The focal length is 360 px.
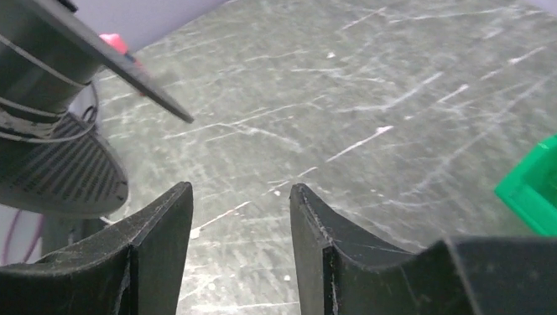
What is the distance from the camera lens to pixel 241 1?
78.6 cm

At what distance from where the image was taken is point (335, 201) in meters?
0.457

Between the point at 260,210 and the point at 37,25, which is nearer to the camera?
the point at 37,25

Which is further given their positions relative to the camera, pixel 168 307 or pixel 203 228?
pixel 203 228

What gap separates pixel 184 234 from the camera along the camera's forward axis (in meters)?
0.131

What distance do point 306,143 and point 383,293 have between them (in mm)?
470

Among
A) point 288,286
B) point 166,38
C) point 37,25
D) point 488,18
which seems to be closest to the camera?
point 37,25

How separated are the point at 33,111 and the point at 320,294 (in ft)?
0.552

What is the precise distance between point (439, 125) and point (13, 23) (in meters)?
0.456

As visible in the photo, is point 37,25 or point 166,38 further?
point 166,38

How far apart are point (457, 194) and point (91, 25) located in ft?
2.499

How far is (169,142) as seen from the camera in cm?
60.5

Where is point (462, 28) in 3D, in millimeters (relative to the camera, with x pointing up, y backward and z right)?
(192, -550, 274)

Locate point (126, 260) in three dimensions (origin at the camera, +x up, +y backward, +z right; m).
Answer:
(-0.022, -0.076, -0.032)

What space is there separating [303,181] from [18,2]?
1.249ft

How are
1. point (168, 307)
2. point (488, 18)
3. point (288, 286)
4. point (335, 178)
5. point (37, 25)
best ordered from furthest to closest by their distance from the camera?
1. point (488, 18)
2. point (335, 178)
3. point (288, 286)
4. point (37, 25)
5. point (168, 307)

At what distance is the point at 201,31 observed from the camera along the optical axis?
0.767 meters

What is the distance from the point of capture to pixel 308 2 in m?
0.705

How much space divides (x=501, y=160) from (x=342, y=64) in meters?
0.267

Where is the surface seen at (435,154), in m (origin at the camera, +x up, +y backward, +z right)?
(0.004, -0.453, 0.190)

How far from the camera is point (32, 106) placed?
173 millimetres

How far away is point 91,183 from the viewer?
192 millimetres

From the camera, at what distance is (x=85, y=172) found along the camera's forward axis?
19.8 cm
